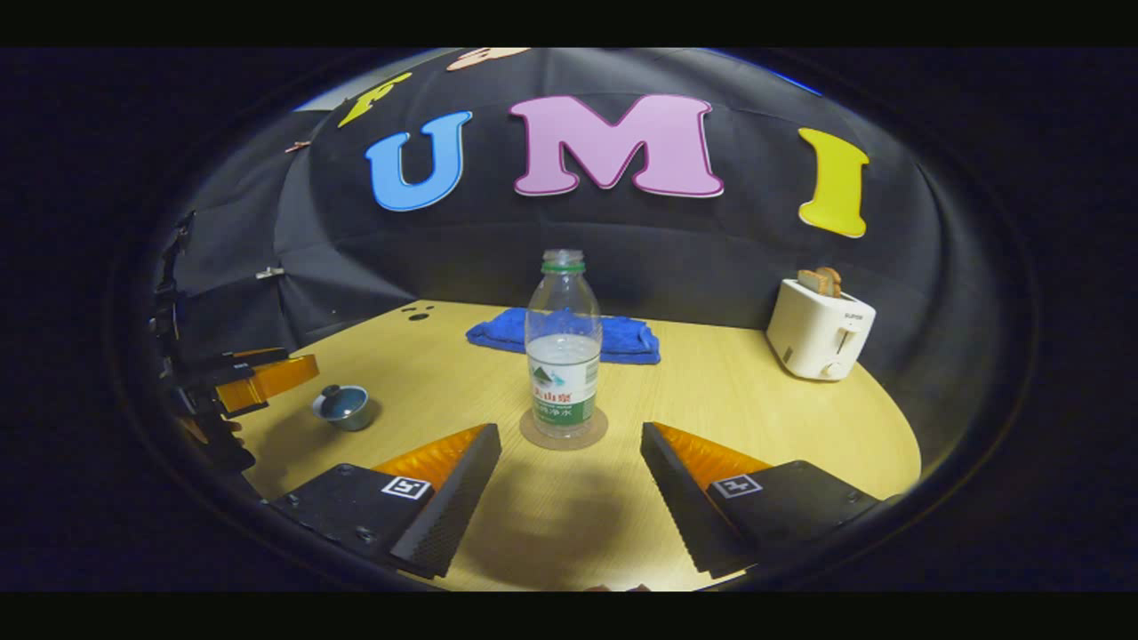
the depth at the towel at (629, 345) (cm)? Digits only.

43.7

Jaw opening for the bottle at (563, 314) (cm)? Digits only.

6.2

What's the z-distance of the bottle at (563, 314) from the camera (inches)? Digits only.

7.9

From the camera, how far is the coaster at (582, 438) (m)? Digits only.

0.261

